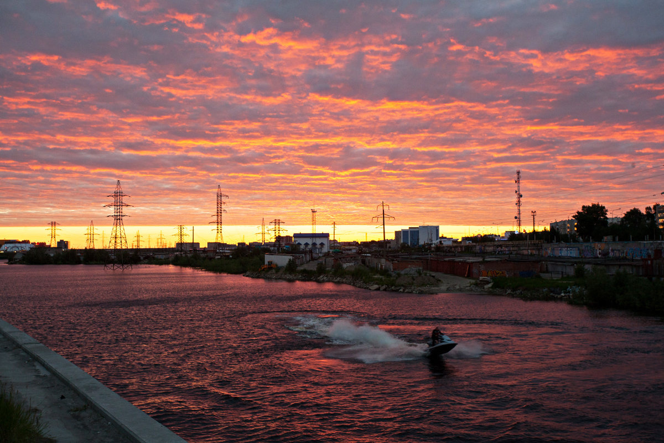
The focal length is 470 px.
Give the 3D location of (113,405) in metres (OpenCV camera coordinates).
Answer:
(-6.50, 5.46, 14.01)

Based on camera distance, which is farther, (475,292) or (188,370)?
(475,292)

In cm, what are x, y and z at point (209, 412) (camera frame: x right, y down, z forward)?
(-548, 855, 2105)

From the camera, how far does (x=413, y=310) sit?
54062mm

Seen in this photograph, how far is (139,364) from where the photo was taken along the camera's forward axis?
2984 cm

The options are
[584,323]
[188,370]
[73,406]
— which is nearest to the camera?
[73,406]

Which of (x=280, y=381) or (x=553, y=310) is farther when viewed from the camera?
(x=553, y=310)

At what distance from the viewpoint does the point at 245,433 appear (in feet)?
61.8

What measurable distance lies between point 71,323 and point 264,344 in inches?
992

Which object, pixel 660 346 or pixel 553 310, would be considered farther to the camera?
pixel 553 310

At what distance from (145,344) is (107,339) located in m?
4.88

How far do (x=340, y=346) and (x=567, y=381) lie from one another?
16.0 metres

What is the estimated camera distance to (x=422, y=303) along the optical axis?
61125mm

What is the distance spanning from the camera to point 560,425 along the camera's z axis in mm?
19438

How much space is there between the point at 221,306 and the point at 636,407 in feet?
164

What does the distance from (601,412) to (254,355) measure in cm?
2070

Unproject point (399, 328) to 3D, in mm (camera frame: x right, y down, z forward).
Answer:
(6036, 9534, 41906)

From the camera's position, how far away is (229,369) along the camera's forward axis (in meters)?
28.7

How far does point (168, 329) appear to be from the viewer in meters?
43.9

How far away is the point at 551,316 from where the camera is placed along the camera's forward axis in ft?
153

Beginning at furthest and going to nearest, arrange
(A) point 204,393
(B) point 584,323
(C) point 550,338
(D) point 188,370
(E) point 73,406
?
(B) point 584,323, (C) point 550,338, (D) point 188,370, (A) point 204,393, (E) point 73,406

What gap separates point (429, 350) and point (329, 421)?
1266 cm

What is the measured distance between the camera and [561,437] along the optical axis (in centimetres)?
1833
